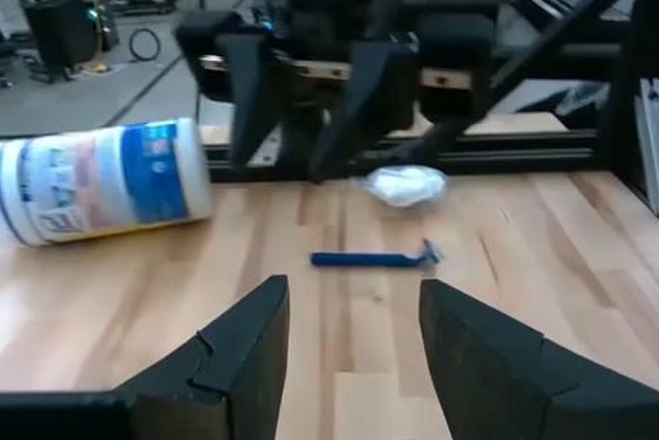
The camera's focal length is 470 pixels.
The true length of the blue label at [146, 146], not its pixel size, is 9.5 centimeters.
A gripper closing on the blue label at [146, 146] needs an opening of about 4.9 centimeters.
The distance from the camera to the blue label at [146, 146] comes out to 43.9 centimeters.
